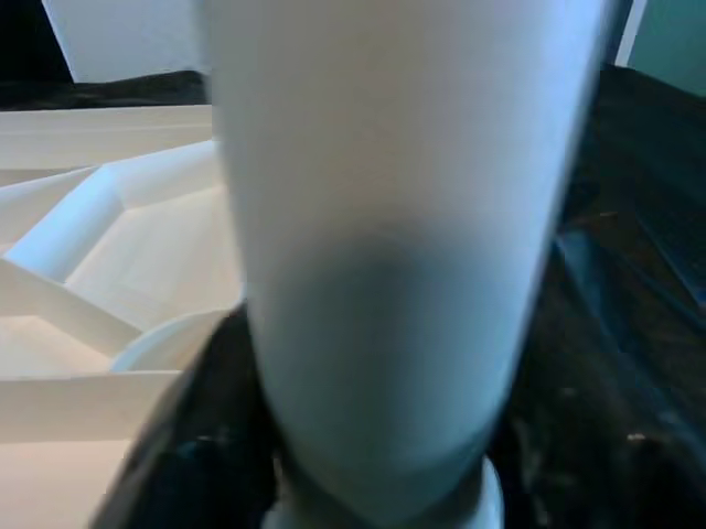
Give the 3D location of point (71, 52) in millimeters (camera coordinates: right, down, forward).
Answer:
(-337, -248, 522)

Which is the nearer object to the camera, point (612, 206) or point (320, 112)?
point (320, 112)

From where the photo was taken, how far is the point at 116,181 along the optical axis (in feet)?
0.879

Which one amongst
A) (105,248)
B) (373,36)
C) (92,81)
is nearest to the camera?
(373,36)

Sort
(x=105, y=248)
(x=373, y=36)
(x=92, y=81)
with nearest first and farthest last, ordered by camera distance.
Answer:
(x=373, y=36) < (x=105, y=248) < (x=92, y=81)

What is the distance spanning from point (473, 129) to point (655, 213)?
0.253m

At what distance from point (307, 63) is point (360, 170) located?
0.012 meters

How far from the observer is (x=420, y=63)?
42 mm

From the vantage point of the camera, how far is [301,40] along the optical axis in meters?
0.043

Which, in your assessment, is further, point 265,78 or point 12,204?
point 12,204

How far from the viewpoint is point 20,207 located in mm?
260

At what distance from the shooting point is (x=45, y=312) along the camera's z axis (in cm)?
18.9

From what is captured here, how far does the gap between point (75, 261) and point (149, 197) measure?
0.195 ft

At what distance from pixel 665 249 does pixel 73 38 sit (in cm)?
62.3

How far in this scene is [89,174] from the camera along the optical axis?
263mm

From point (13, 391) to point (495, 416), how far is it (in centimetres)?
14.4

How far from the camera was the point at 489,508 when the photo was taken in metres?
0.061

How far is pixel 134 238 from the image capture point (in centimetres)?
24.1

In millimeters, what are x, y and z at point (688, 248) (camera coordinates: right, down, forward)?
(164, -6, 216)

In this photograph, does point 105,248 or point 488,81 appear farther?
point 105,248

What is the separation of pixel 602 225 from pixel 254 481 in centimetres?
22.9

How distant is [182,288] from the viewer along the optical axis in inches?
7.88

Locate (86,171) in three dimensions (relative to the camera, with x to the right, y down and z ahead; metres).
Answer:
(-0.163, -0.054, 0.267)
